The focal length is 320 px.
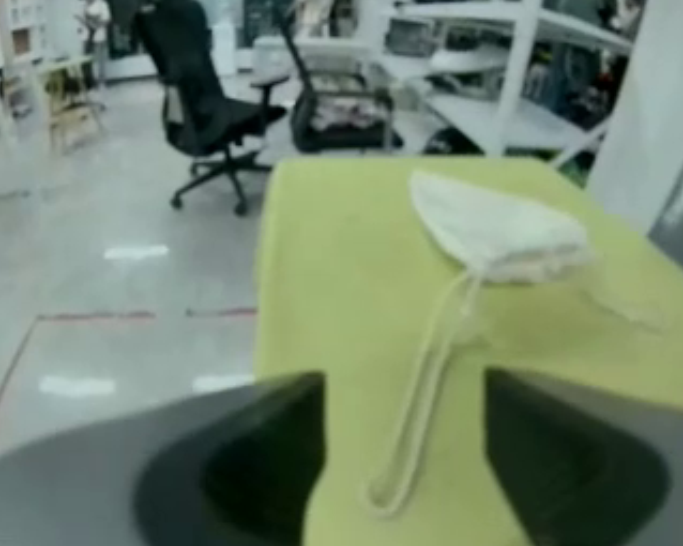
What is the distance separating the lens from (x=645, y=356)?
0.262 metres

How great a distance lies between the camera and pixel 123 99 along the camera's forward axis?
3631 millimetres

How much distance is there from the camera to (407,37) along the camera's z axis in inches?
162.95

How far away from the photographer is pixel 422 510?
0.663 ft

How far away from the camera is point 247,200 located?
1752 mm

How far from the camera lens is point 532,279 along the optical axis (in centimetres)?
35.3

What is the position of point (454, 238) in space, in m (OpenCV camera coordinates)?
(0.148, -0.043, 0.400)

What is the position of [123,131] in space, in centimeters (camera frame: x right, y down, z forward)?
(-215.1, -125.2, 268.9)

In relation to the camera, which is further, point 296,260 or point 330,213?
point 330,213

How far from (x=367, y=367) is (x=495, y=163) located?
554 mm

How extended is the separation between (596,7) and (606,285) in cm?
107.3

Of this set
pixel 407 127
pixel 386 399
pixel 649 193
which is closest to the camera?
pixel 386 399

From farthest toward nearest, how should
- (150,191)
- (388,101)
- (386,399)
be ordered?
(150,191) → (388,101) → (386,399)

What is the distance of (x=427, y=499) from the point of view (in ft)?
0.680

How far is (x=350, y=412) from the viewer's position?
261 millimetres

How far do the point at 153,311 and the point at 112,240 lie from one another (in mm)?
588

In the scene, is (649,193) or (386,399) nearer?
(386,399)

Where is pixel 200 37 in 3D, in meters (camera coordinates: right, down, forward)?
(-0.593, -0.881, 1.026)

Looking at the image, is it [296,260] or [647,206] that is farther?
[647,206]

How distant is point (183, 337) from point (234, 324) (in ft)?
0.613

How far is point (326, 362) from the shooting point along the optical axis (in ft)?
0.967

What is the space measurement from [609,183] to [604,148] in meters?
0.127

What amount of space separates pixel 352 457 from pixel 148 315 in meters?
1.200
